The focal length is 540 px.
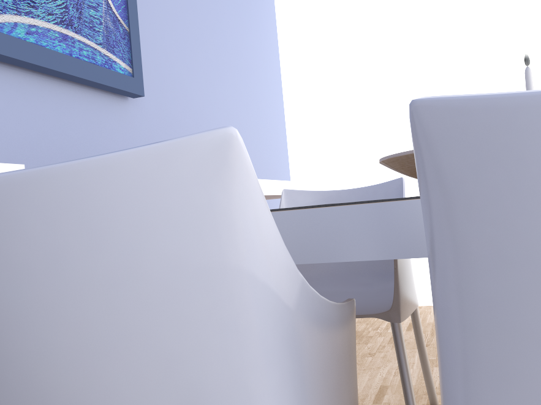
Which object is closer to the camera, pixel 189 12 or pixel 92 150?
pixel 92 150

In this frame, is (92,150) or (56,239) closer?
(56,239)

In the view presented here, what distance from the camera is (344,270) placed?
6.20 ft

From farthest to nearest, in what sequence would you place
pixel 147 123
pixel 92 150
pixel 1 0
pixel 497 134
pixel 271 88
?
pixel 271 88 → pixel 147 123 → pixel 92 150 → pixel 1 0 → pixel 497 134

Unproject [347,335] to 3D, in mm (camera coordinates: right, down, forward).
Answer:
(98, 171, 700)

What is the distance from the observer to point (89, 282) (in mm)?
446

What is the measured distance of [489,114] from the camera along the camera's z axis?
347mm

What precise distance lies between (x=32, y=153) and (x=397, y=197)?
116 cm

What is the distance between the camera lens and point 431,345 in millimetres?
2621

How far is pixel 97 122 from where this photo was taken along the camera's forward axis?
1.90 metres

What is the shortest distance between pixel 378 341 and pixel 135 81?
1.75m

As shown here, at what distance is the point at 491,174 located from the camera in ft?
1.17

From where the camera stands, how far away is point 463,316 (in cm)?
40

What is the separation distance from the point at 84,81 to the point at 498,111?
1.65m

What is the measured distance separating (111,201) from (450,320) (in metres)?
0.28

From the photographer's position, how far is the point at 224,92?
2.94 m

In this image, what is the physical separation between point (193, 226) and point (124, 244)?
6 cm

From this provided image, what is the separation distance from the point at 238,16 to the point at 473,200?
3.08m

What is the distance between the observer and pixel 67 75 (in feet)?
5.53

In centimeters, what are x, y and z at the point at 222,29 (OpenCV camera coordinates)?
(-26, -96, 299)

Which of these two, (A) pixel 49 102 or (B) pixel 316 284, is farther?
(B) pixel 316 284

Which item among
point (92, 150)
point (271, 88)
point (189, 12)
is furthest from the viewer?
point (271, 88)

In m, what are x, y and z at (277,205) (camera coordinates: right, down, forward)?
(0.05, 0.02, 3.59)
